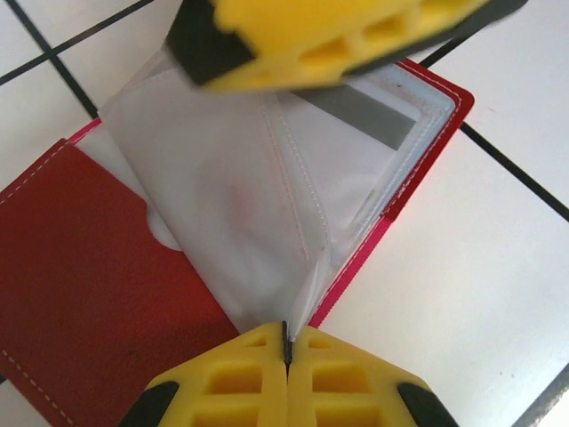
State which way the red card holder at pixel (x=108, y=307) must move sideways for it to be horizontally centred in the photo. Right
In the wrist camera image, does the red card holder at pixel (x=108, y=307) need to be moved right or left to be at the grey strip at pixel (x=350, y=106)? Right
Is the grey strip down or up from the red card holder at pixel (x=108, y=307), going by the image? Up
